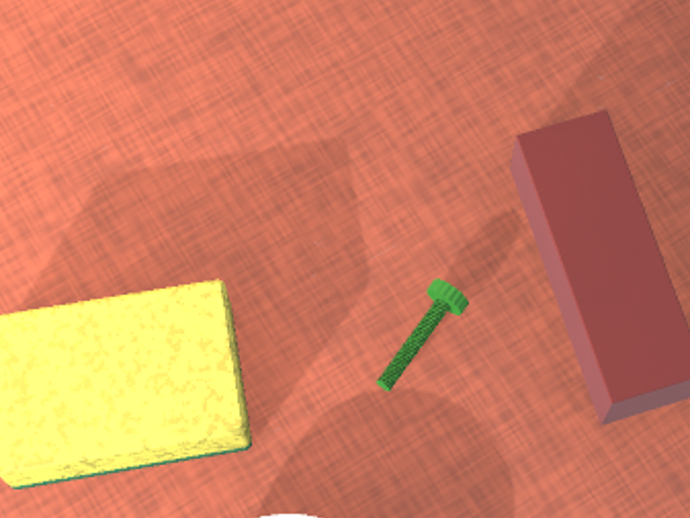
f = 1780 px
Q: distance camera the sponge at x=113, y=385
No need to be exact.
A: Around 30 in
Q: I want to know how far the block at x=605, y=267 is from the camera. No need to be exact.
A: Around 30 in
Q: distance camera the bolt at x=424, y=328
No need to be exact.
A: Around 31 in
